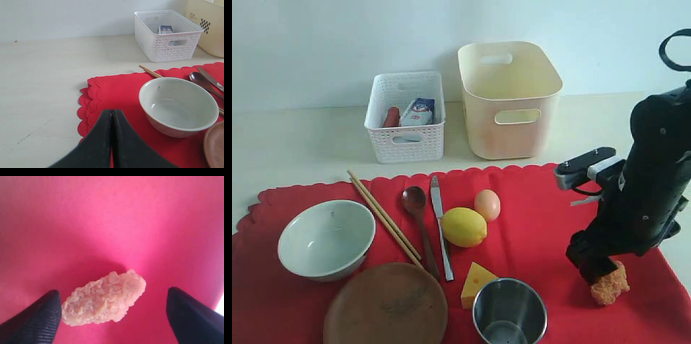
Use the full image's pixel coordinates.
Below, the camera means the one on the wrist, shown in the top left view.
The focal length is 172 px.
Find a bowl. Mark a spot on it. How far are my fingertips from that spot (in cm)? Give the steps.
Where the fingertips would meet: at (113, 122), depth ≈ 12.0 cm
Bowl: at (178, 105), depth ≈ 35.1 cm
Forward = object depth - fingertip depth = 35.1 - 12.0 = 23.1 cm
Right of the fingertips ≈ 13.5 cm
Down from the fingertips ≈ 2.7 cm
Distance = √(forward² + right² + down²) = √(23.1² + 13.5² + 2.7²) = 26.9 cm
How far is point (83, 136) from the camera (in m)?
0.305
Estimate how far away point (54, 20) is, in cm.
61.2
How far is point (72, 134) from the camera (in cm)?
31.0
